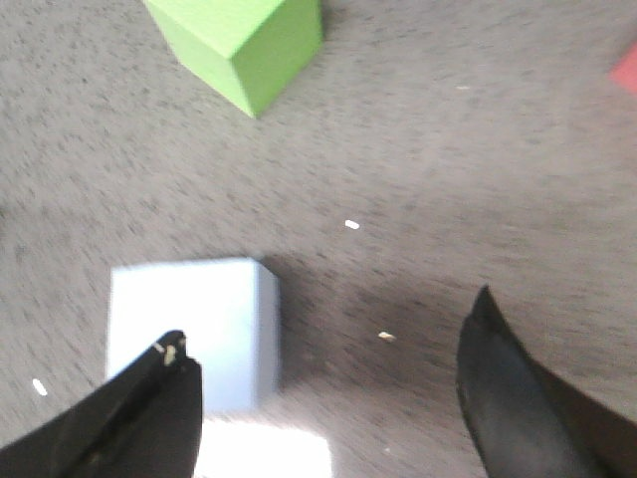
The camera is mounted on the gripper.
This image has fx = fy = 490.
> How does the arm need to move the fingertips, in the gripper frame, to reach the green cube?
left 3.6 centimeters, up 6.9 centimeters, forward 14.3 centimeters
